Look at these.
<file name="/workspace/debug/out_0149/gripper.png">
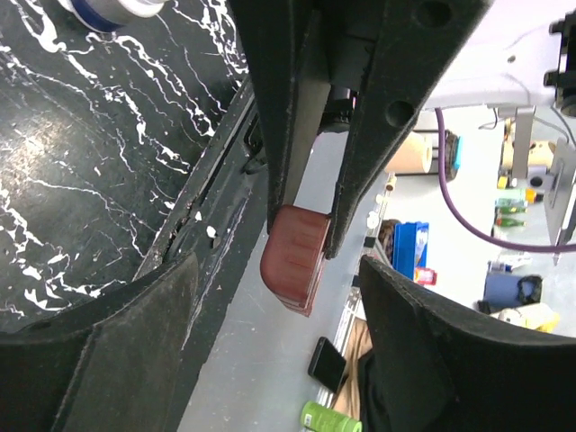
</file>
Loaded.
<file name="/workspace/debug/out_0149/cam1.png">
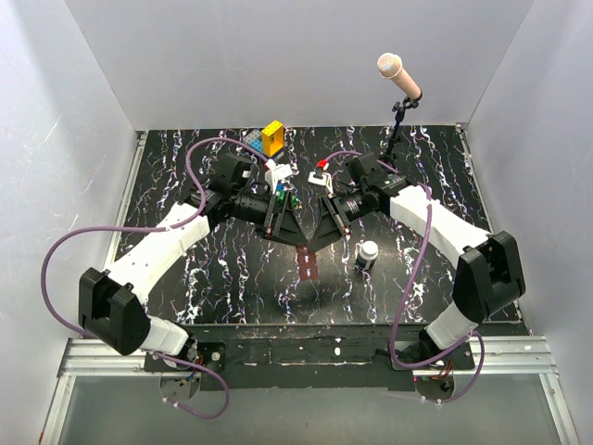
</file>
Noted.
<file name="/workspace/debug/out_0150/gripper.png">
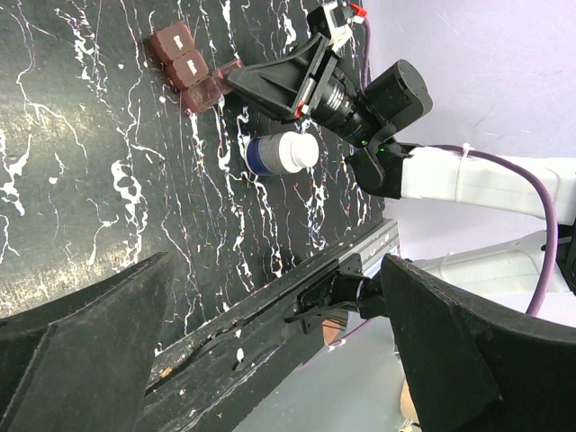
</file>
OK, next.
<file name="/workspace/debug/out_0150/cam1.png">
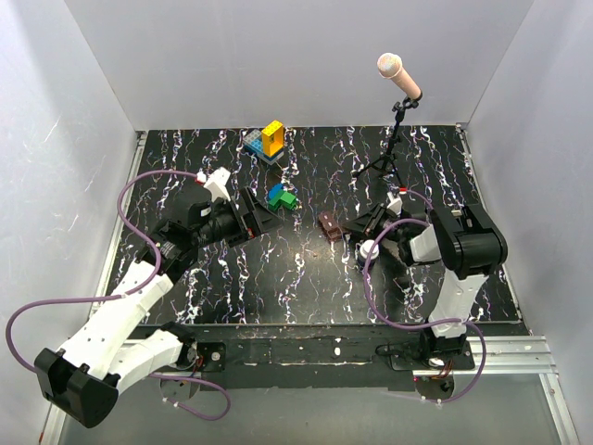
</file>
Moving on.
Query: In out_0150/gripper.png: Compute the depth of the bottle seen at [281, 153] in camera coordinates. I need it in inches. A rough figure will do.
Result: roughly 16 inches
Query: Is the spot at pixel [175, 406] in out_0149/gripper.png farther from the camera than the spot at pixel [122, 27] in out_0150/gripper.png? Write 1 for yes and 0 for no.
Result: 1
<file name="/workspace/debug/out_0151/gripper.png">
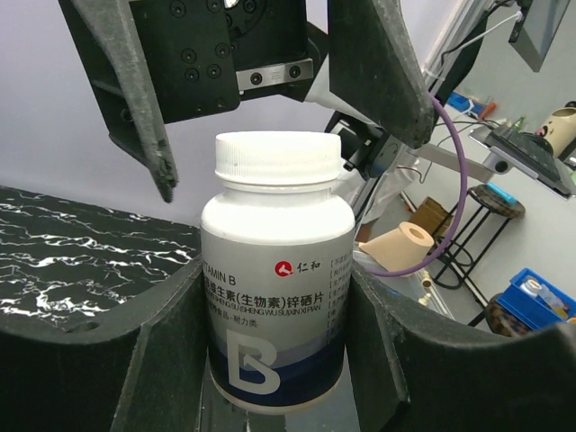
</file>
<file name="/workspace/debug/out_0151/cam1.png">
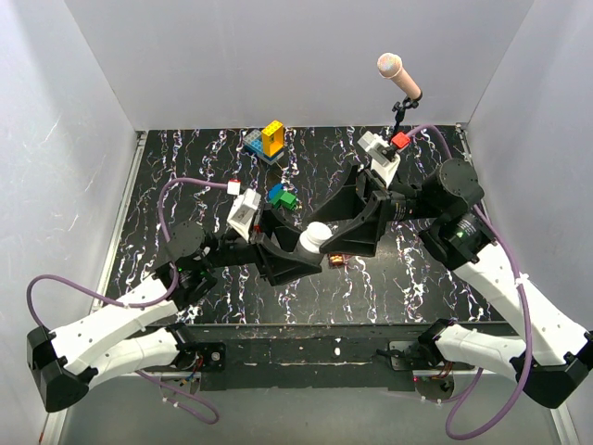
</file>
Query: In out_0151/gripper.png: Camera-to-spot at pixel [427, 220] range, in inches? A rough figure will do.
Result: roughly 110 inches
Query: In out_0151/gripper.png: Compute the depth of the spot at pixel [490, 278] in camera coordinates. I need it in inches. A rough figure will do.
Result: roughly 97 inches
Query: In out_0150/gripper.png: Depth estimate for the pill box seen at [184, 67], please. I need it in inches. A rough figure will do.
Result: roughly 14 inches
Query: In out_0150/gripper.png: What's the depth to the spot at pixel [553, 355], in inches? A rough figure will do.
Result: roughly 2 inches
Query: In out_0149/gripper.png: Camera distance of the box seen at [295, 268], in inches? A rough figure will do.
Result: roughly 5 inches
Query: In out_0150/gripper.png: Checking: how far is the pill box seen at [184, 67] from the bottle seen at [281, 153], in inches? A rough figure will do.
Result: roughly 5 inches
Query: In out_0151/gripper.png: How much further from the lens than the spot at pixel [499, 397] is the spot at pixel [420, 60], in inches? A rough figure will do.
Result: roughly 24 inches
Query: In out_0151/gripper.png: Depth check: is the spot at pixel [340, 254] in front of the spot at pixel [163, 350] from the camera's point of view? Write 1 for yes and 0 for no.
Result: 0
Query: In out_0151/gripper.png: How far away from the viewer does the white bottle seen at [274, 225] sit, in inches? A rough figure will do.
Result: roughly 4 inches
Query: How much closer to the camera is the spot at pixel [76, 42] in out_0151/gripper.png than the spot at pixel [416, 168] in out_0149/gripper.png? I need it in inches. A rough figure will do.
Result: 30 inches
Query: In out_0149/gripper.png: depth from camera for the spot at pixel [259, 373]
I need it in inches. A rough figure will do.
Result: roughly 22 inches
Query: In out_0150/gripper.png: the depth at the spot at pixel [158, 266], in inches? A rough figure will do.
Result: roughly 5 inches
